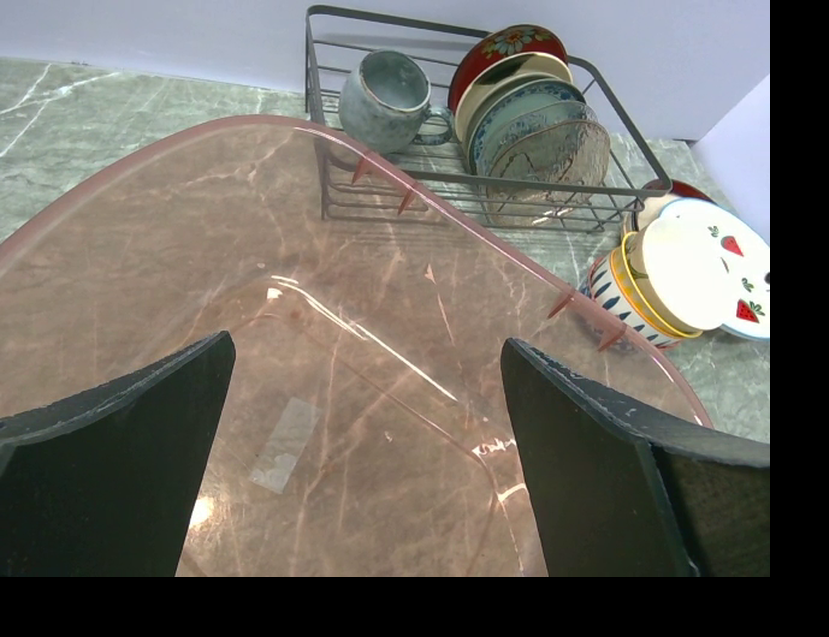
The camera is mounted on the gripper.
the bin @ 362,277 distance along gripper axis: 0.20 m
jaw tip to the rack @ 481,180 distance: 0.35 m
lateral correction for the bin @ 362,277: left
